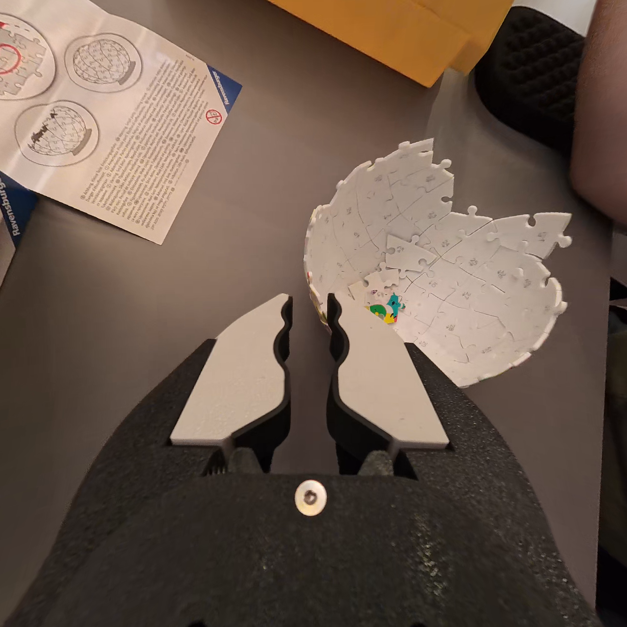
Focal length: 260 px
| the spot at pixel (x=155, y=77) distance from viewpoint | 19.8 cm |
| viewer distance to the spot at pixel (x=86, y=287) | 17.5 cm |
| the spot at pixel (x=544, y=274) distance from viewpoint | 14.0 cm |
| depth of the spot at pixel (x=51, y=38) | 18.5 cm |
| measured depth of the spot at pixel (x=36, y=22) | 18.4 cm |
| Euclidean distance the spot at pixel (x=544, y=274) to the spot at pixel (x=36, y=22) | 36.9 cm |
